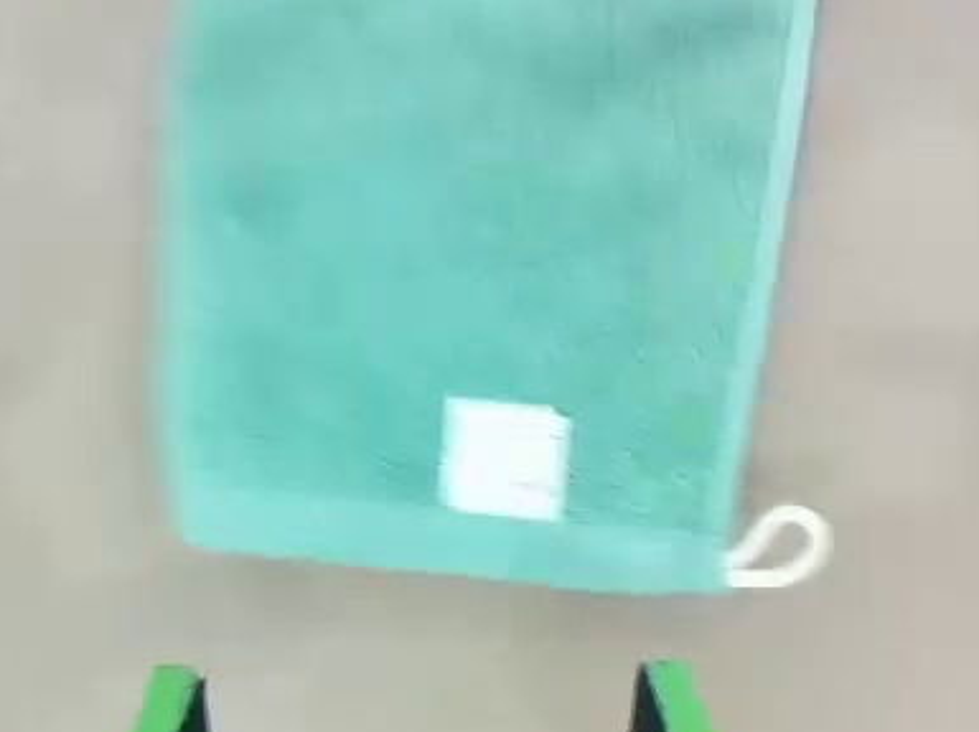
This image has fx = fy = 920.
What does the white label measure across? Use cm. A rough figure will do.
Answer:
about 4 cm
how far away is the mint-green towel near x=484, y=108 from the white label near x=502, y=446
Use cm. A rough figure will do.
Answer:
about 10 cm
